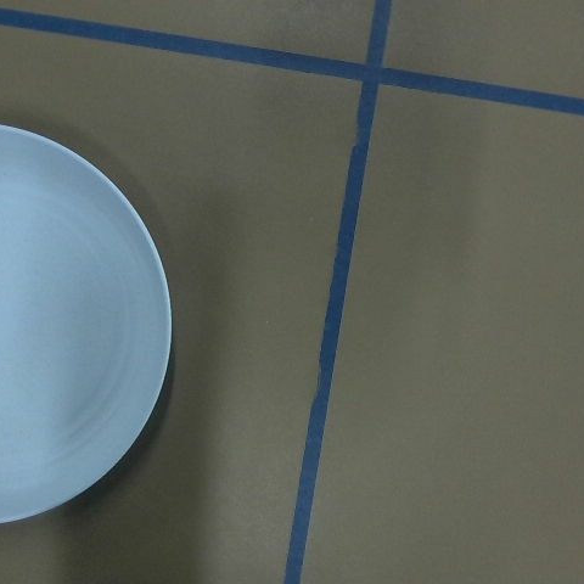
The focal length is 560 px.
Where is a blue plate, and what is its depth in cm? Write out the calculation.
Location: (11, 321)
Edge pixels: (34, 134), (34, 515)
Apparent size = 515 - 134 = 381 px
Actual size ≈ 21.9 cm
Distance = focal length * actual size / apparent size = 560 * 21.9 / 381 = 32.2 cm
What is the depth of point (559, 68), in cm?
34.9
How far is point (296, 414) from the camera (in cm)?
35.0
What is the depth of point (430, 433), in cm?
35.1
